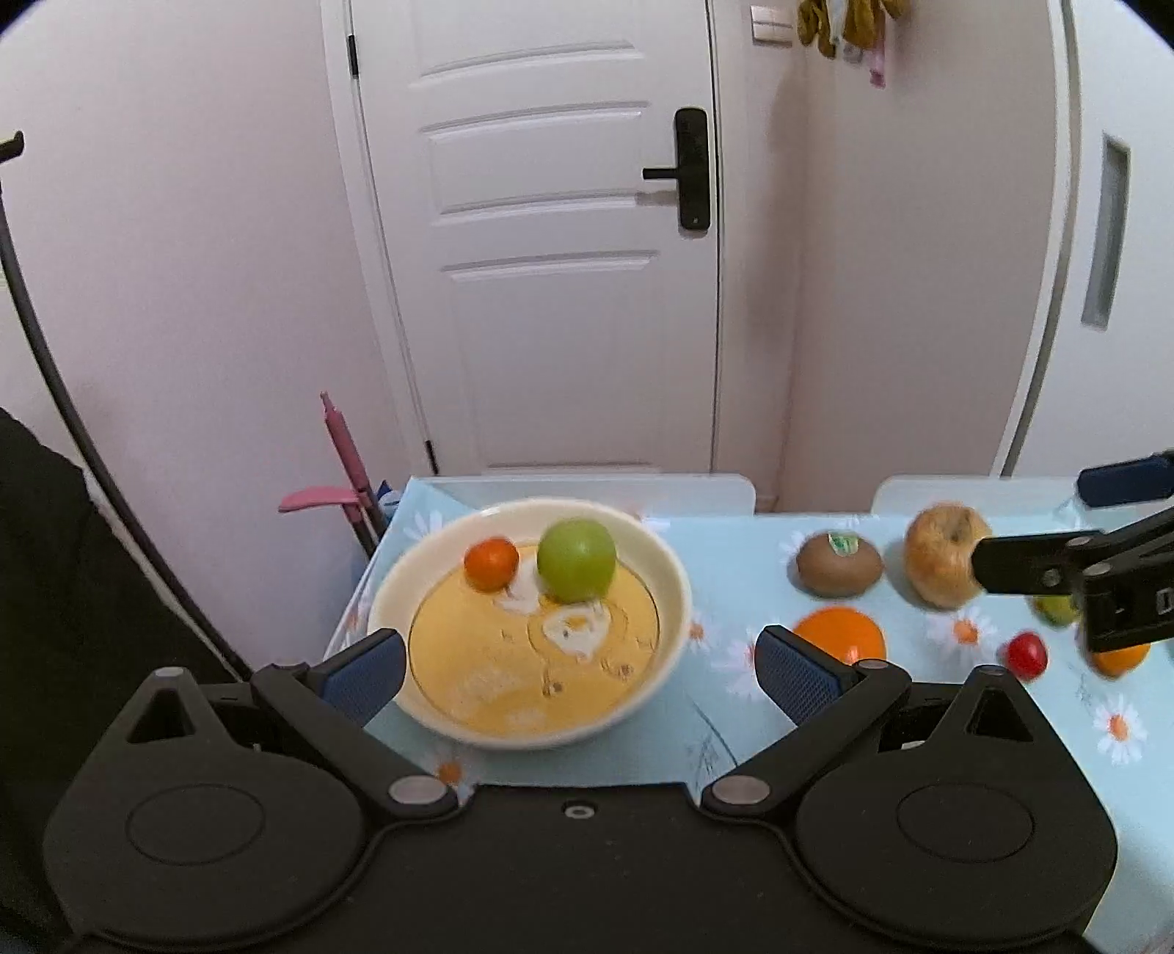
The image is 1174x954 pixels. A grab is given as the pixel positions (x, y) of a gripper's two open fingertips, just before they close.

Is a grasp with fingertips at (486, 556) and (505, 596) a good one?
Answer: Yes

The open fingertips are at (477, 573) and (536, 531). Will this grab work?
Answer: No

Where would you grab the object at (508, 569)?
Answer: [[461, 597], [524, 552]]

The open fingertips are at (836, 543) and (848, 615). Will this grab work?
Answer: Yes

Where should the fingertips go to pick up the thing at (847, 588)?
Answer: [[785, 556], [887, 594]]

